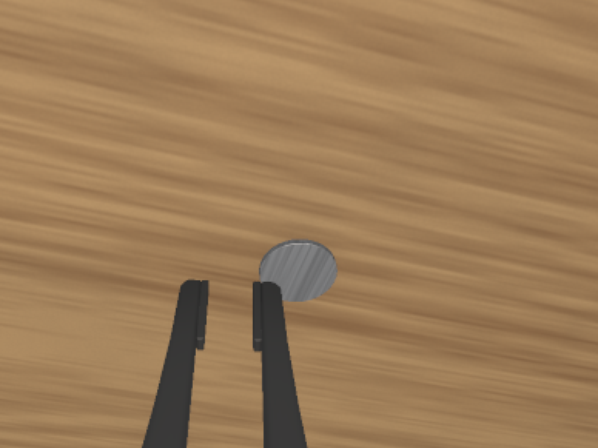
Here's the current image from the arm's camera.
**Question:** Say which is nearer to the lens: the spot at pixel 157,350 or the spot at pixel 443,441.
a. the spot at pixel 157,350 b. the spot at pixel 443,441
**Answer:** a. the spot at pixel 157,350

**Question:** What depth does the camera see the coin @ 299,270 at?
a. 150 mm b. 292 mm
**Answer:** a. 150 mm

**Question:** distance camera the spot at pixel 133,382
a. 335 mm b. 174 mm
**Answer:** b. 174 mm

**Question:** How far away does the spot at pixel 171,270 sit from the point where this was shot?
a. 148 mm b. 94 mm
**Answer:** a. 148 mm

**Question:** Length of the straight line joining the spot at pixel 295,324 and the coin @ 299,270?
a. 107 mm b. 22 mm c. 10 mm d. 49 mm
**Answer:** b. 22 mm

